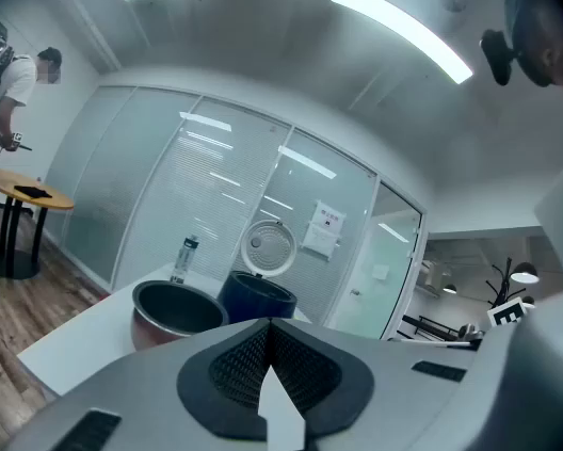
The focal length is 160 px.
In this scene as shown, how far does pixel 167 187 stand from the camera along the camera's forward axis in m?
1.30

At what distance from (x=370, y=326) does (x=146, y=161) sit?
3.37 metres

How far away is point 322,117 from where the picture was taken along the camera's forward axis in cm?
170.0

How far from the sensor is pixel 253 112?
5.083ft

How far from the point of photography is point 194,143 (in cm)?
139.7

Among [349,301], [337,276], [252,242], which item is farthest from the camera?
[349,301]

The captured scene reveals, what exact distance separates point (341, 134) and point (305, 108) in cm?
51.7

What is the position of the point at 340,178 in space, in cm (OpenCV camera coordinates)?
(62.6, -49.9, 165.1)

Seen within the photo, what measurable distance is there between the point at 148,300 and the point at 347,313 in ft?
8.17

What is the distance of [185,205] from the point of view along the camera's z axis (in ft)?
4.33

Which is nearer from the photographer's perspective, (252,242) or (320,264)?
(252,242)

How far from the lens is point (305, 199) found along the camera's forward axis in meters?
1.55

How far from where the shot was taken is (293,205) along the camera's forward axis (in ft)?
4.98

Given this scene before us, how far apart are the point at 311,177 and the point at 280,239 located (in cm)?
103.5

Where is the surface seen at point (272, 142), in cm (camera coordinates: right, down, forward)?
(-8.2, -84.6, 155.2)

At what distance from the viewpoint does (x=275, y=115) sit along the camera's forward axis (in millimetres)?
1568

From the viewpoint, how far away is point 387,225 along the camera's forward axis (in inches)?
71.59

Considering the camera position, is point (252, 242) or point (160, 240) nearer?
point (252, 242)

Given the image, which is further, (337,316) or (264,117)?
(337,316)

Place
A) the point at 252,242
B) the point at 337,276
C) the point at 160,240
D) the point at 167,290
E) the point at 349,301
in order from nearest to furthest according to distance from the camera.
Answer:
the point at 167,290 < the point at 252,242 < the point at 160,240 < the point at 337,276 < the point at 349,301

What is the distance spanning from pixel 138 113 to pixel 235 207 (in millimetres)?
1742

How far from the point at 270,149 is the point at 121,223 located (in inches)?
65.71

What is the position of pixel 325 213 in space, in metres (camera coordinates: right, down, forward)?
(0.432, -0.117, 1.561)
